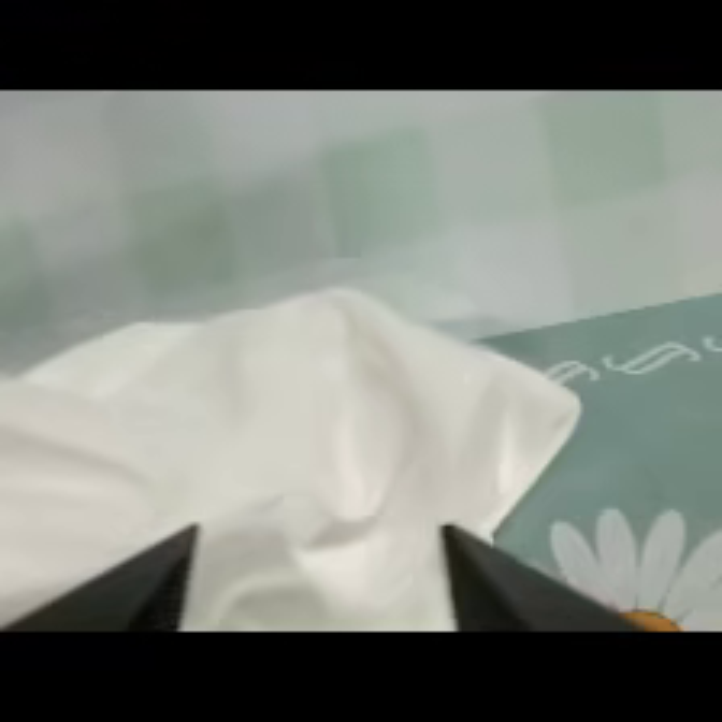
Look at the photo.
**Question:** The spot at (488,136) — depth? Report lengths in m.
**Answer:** The depth is 0.275 m.

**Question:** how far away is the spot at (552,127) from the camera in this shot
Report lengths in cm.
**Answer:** Close to 27.1 cm.

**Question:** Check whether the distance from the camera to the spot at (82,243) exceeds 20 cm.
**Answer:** Yes.

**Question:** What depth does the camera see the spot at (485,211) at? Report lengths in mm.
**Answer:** Approximately 280 mm.

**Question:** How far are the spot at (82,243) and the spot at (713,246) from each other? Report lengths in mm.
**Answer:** They're about 244 mm apart.

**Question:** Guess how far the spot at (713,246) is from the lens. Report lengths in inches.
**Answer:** 10.7 in, roughly.

